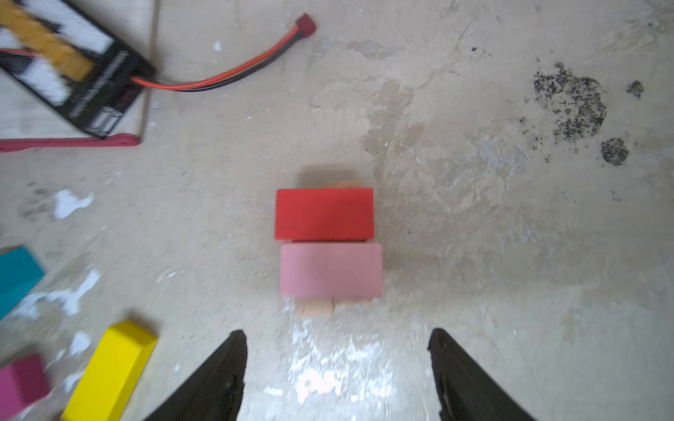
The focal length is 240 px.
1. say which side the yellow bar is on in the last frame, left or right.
Left
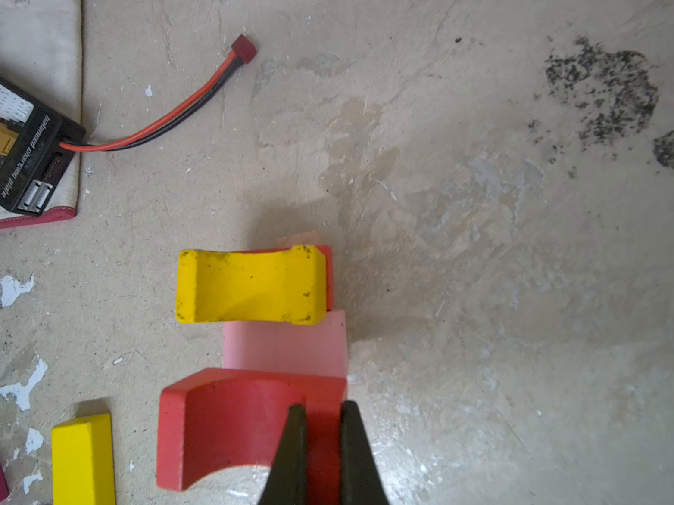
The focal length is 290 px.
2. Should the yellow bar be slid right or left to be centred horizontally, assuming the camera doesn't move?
Right
